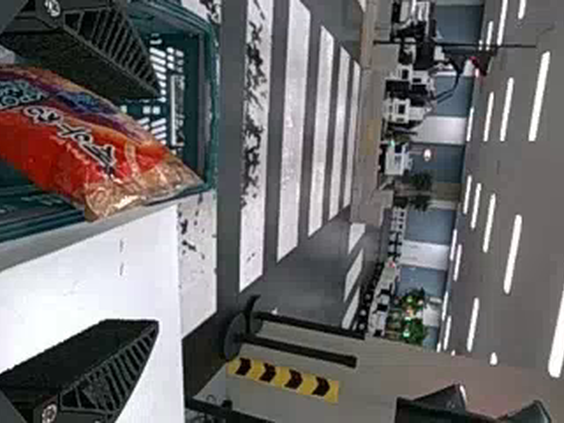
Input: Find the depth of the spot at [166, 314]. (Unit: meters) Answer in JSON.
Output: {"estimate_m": 0.704}
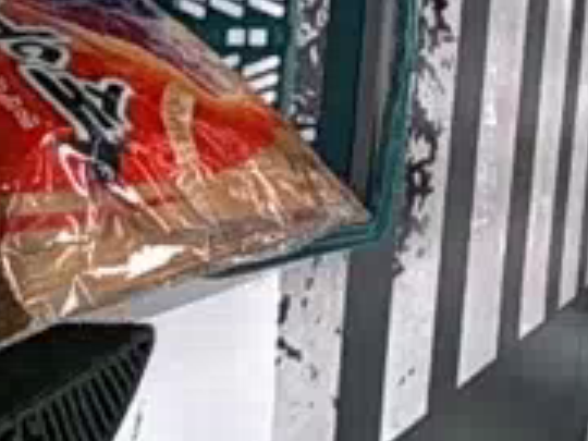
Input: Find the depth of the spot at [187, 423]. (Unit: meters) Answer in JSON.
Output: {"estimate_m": 0.499}
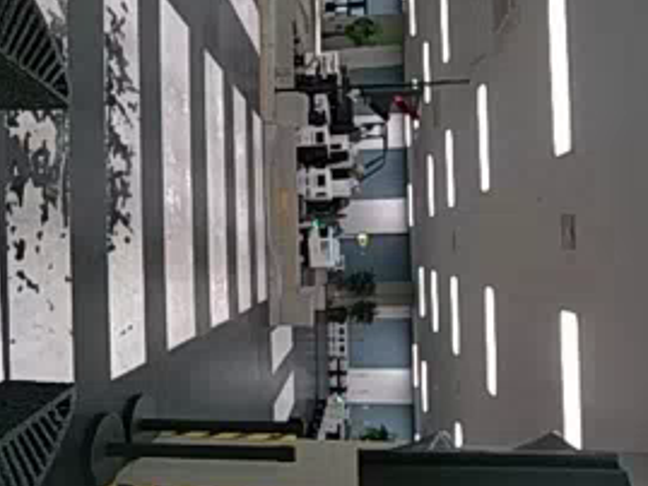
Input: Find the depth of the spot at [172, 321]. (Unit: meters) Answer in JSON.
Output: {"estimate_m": 3.200}
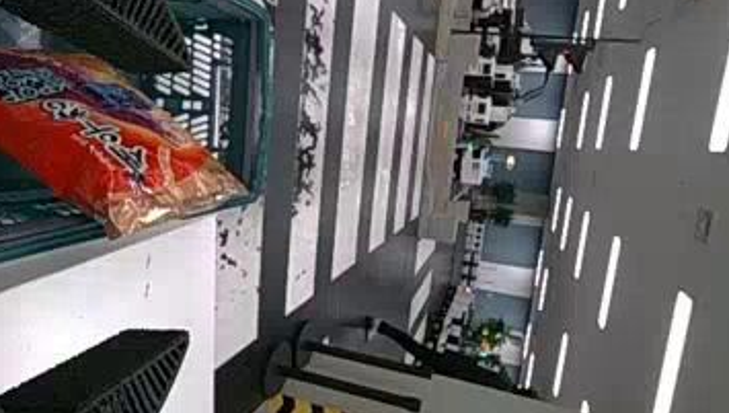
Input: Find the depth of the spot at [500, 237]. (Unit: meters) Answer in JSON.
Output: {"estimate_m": 13.748}
